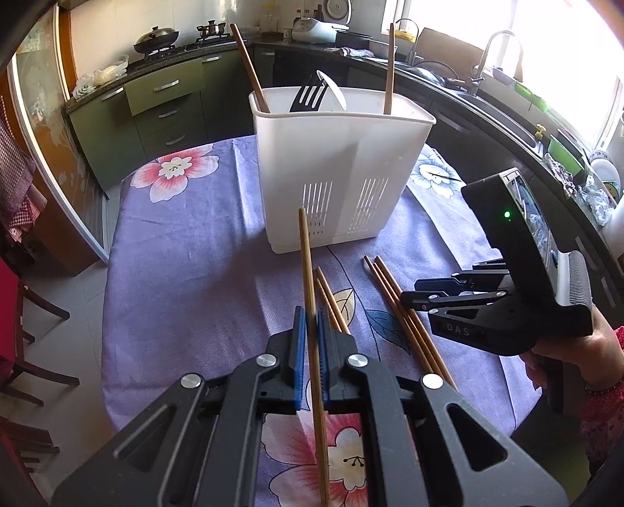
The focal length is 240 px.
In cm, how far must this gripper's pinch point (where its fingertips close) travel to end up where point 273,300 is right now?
10.4

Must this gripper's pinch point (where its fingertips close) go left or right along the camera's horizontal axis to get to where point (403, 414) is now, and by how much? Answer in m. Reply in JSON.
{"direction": "right", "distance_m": 0.027}

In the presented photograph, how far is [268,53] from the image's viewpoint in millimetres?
1062

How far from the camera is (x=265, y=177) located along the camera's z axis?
170 mm

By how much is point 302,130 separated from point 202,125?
1.677 metres

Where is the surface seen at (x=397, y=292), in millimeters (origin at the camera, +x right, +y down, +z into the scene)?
(92, 39, 241)

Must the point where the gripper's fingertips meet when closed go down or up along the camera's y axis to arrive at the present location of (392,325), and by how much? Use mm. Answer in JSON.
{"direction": "down", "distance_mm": 35}

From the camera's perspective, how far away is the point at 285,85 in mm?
1138

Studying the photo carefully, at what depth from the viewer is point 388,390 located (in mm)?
64

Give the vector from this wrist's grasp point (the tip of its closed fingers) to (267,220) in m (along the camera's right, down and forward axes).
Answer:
(-0.038, -0.066, 0.083)

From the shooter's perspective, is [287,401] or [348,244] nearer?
[287,401]

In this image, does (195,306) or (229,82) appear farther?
(229,82)

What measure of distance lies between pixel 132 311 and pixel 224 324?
0.113 m

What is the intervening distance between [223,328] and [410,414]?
0.185 meters

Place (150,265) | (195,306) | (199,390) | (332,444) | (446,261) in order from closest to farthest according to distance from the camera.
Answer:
(199,390)
(332,444)
(195,306)
(150,265)
(446,261)

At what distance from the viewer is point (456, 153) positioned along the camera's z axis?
63.5cm

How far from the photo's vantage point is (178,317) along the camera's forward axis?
0.681 feet

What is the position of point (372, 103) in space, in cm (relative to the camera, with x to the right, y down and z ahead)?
(5.8, -14.2, 18.6)

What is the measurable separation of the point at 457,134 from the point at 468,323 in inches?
29.27

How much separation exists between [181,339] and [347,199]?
0.204 m

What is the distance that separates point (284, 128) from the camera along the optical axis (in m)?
0.135

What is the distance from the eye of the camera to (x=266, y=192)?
183 mm

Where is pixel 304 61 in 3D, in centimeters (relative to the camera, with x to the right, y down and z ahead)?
(-3.0, -97.4, 91.8)

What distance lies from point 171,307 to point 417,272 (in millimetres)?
273

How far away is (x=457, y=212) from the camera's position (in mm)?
331

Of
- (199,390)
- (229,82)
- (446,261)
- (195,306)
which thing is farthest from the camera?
(229,82)
